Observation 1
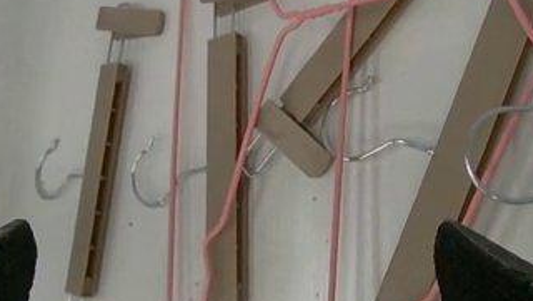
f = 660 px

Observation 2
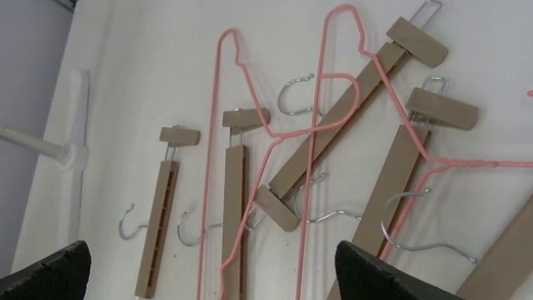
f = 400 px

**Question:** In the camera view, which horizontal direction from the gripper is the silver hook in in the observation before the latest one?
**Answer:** right

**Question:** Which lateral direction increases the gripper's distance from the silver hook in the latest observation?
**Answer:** left

